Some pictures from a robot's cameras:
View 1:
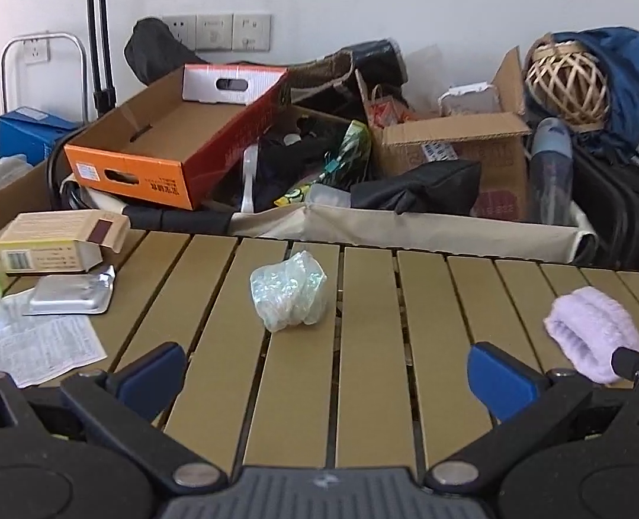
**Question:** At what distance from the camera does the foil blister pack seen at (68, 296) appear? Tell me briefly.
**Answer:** Depth: 38.5 cm.

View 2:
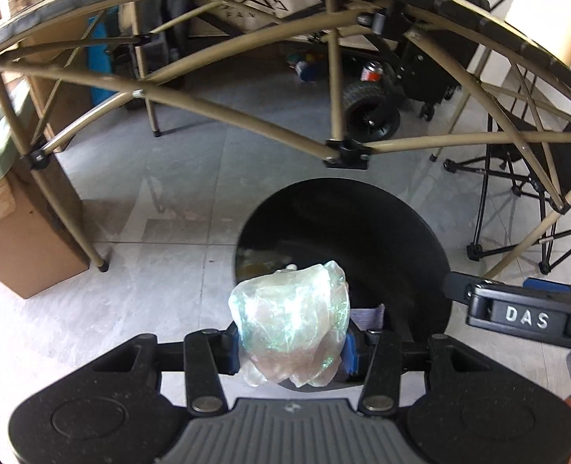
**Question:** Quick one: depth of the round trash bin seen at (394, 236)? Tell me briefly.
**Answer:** Close to 34.2 cm.

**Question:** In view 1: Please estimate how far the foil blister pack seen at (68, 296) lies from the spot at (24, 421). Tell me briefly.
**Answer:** They're about 37.2 cm apart.

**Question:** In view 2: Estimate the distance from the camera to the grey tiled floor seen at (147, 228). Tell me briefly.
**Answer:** Approximately 58.1 cm.

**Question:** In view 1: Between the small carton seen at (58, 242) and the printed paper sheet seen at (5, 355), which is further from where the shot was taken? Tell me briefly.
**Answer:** The more distant is the small carton.

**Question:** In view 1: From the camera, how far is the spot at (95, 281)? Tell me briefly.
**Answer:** Maybe 41.3 cm.

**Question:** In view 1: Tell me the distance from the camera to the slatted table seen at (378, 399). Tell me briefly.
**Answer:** The depth is 31.8 cm.

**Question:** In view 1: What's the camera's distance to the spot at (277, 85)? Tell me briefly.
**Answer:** Depth: 67.3 cm.

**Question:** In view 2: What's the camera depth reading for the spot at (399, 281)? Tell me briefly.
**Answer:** The spot at (399, 281) sits about 35.8 cm away.

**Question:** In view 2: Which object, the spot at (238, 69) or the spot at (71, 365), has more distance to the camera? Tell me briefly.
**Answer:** The spot at (238, 69), by depth.

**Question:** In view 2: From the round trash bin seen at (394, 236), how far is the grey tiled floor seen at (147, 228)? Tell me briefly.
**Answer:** 49.1 cm

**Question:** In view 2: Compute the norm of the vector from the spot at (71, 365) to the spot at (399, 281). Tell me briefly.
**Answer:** roughly 58.4 cm

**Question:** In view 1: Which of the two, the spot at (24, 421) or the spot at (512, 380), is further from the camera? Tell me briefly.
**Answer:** the spot at (512, 380)

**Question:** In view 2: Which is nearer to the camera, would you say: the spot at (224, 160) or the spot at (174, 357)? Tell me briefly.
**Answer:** The spot at (174, 357), it seems.

